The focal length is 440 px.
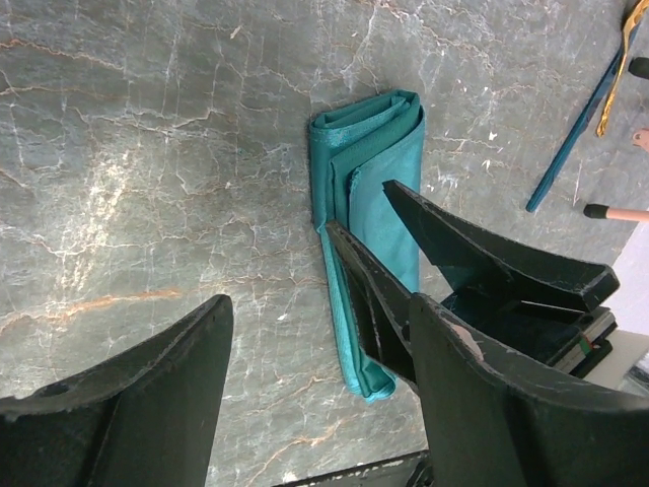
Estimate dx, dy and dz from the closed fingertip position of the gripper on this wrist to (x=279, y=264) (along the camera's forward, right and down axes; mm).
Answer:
(124, -26, -6)

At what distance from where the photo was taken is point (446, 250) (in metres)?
0.230

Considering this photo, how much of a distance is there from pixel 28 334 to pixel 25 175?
7.4 centimetres

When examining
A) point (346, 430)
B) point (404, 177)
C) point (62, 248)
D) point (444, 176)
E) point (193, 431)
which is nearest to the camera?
point (193, 431)

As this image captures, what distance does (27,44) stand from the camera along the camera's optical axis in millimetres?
152

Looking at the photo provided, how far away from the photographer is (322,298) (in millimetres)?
314

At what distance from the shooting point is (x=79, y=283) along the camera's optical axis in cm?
19.9

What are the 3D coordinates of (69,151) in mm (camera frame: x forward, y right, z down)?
(175, -102, -37)

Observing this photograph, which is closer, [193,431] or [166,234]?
[193,431]

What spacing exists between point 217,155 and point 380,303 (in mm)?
111

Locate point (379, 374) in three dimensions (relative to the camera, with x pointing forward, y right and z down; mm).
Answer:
(369, 47, 111)

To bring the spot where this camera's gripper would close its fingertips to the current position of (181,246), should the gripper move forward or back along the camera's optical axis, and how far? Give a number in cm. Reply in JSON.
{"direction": "forward", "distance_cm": 7.5}

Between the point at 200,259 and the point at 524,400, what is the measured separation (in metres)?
0.197

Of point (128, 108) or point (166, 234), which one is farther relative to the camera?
point (166, 234)

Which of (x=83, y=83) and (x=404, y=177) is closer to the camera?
(x=83, y=83)

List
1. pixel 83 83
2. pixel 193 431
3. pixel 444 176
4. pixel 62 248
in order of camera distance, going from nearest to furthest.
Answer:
pixel 193 431 → pixel 83 83 → pixel 62 248 → pixel 444 176

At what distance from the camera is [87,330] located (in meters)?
0.211

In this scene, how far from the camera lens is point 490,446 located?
76 millimetres

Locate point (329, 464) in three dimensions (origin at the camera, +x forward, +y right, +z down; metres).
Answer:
(0.423, 0.004, 0.214)

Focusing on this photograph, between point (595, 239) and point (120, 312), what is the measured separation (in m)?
0.682

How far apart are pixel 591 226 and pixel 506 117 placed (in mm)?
362

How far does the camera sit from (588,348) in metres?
0.171

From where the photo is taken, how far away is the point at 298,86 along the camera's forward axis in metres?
0.228

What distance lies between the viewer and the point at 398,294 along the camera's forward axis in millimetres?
205

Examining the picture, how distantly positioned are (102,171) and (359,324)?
0.149m

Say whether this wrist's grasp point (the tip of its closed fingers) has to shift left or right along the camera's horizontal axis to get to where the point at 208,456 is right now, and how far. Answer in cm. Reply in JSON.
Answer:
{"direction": "left", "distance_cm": 2.9}

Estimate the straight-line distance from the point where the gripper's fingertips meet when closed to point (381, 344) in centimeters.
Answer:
9.2
